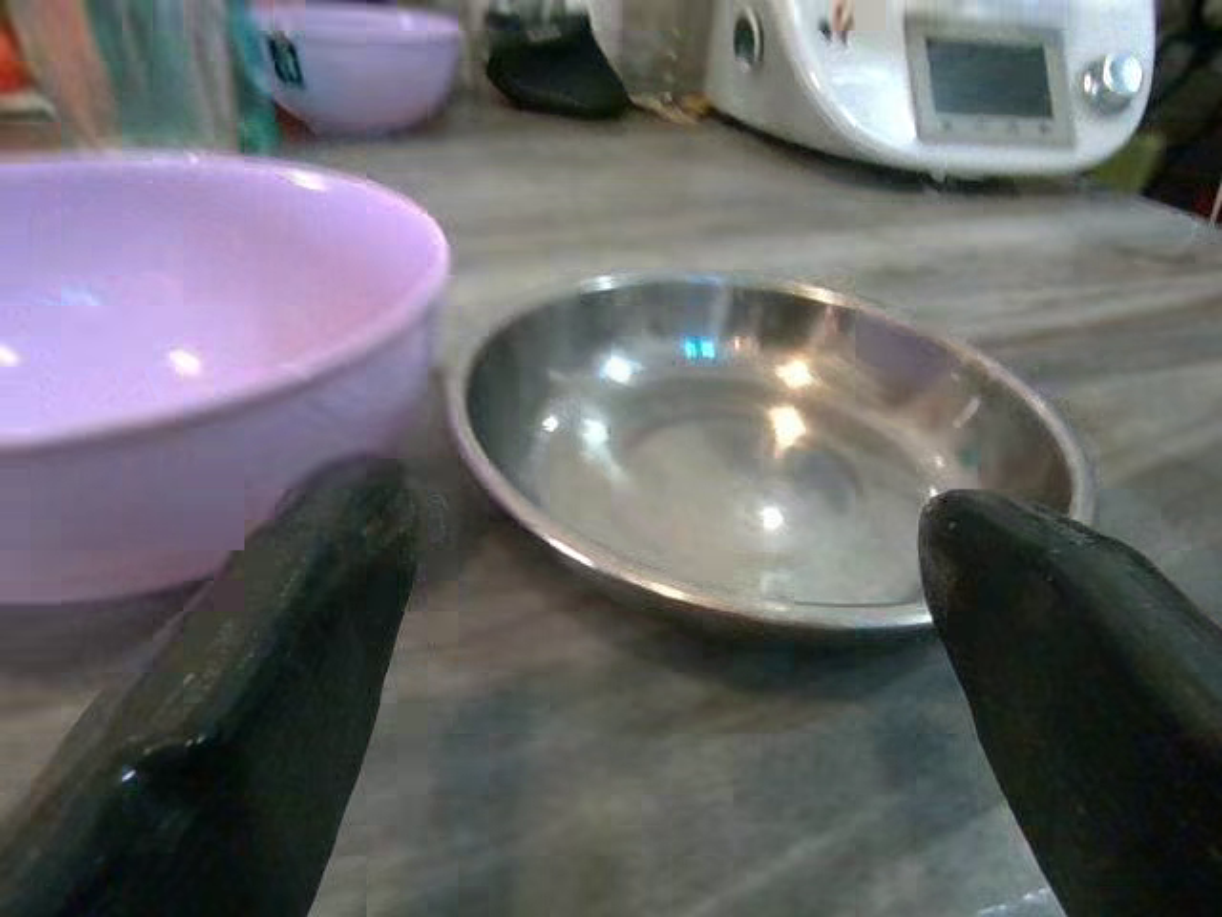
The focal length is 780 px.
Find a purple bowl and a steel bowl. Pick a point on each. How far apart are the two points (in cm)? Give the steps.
Purple bowl: at (174, 342), depth ≈ 19.9 cm
Steel bowl: at (764, 449), depth ≈ 22.3 cm
Difference across the image ≈ 15.8 cm
Depth difference = 22.3 - 19.9 = 2.4 cm
Total distance = √(difference across the image² + depth difference²) = √(15.8² + 2.4²) = 16.0 cm
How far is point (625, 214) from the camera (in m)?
0.401
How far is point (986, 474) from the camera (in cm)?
20.7
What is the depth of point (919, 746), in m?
0.148
